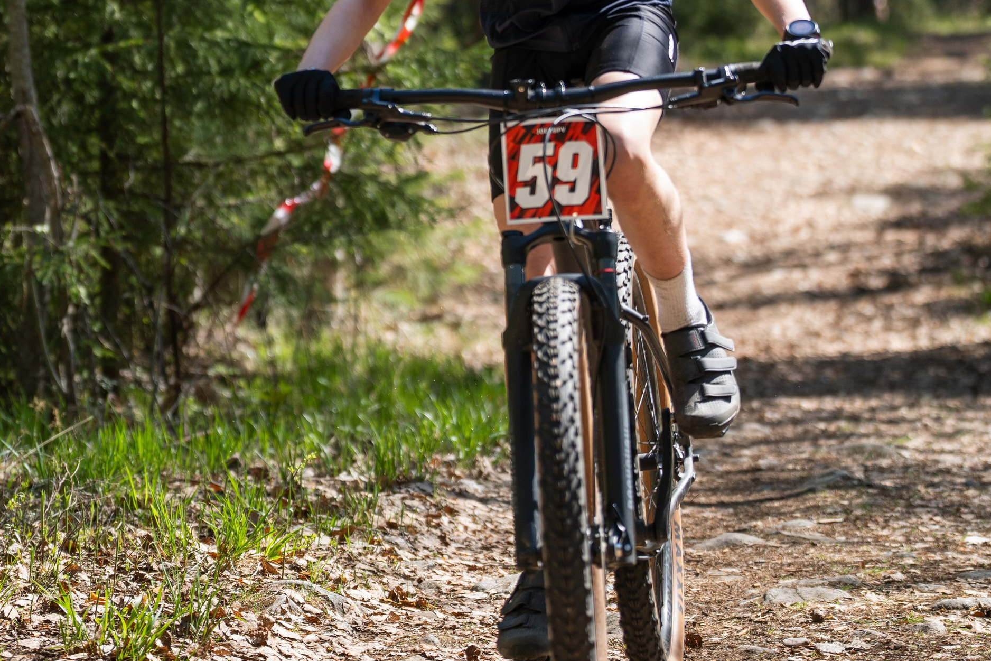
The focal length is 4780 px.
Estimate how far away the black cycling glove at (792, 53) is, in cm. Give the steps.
Edge pixels: (809, 19), (783, 91)
Actual size ~ 10.8 cm
Size in pixels = sqrt((809 - 783)**2 + (91 - 19)**2) = 77 px
Distance = focal length * actual size / size in pixels = 4780 * 10.8 / 77 = 670.4 cm
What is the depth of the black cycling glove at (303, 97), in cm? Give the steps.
Edge pixels: (275, 92), (340, 92)
Actual size ~ 9.1 cm
Size in pixels = 340 - 275 = 65 px
Distance = focal length * actual size / size in pixels = 4780 * 9.1 / 65 = 669.2 cm
